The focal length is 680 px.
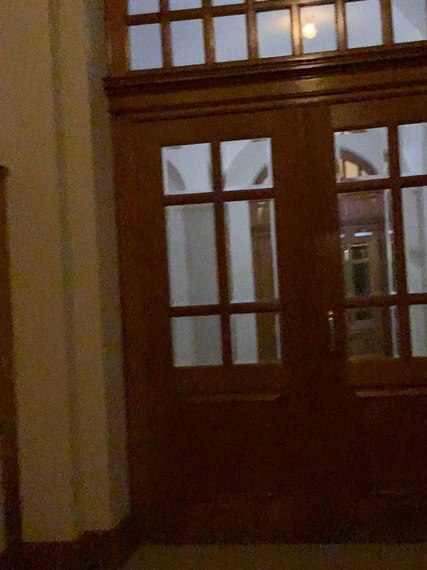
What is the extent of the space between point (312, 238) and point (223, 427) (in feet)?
4.11

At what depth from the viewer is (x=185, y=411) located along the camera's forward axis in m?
4.14

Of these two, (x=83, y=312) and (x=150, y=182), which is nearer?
(x=83, y=312)

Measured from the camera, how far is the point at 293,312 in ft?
13.3

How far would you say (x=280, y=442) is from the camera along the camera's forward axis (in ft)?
13.3

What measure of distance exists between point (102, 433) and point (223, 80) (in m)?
2.21

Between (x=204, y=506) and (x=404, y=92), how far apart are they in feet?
9.02

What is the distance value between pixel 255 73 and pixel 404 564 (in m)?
2.91

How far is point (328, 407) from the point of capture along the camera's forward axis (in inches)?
158

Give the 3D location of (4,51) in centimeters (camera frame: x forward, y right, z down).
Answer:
(382, -116, -130)

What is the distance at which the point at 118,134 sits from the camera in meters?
4.20

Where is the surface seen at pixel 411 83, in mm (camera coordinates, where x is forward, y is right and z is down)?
(3952, 1168, -1191)

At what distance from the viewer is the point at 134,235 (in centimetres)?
420

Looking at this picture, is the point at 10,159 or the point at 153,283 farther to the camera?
the point at 153,283

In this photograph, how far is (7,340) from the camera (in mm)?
3728

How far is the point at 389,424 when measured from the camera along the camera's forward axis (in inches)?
155

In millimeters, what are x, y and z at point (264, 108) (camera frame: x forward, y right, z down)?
(4080, 312, -1065)

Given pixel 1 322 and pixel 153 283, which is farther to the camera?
pixel 153 283

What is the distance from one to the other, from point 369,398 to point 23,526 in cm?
206

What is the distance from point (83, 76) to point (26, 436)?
2.09m

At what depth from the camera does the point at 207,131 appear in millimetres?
4149
